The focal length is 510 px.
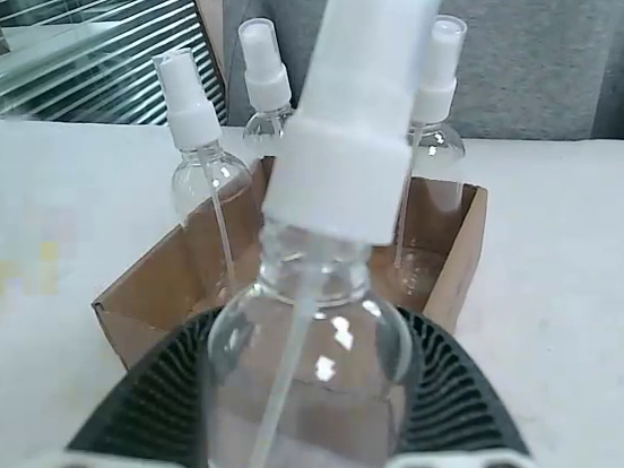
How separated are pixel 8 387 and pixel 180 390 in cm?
24.0

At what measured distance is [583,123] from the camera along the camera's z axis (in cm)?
42.0

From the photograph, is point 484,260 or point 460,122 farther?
point 460,122

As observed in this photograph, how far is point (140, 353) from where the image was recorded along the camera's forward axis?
247mm

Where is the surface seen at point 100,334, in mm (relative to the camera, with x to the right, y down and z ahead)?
(-126, 60, 307)

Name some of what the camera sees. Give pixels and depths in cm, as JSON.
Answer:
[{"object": "cardboard box", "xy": [462, 258], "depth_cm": 25.4}]

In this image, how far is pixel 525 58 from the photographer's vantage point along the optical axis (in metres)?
0.400

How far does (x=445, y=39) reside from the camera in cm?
21.0

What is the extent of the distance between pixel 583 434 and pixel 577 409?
0.013 m

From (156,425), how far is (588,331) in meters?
0.251

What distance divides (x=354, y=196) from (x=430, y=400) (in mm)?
42

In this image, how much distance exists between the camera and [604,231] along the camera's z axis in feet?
1.091

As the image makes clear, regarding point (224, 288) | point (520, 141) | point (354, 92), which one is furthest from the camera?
point (520, 141)

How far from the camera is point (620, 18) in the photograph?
37.1 cm

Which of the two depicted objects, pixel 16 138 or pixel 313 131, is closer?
pixel 313 131

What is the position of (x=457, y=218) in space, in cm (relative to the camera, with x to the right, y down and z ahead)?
(8.3, -0.9, 29.1)

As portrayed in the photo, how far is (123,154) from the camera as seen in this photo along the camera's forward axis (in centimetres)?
51.3

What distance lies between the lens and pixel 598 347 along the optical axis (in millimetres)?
258
